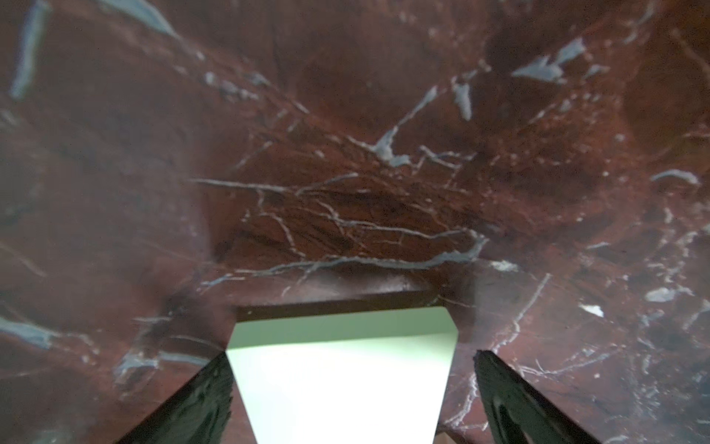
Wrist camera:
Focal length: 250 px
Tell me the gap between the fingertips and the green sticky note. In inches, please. Close to 0.3 inches.
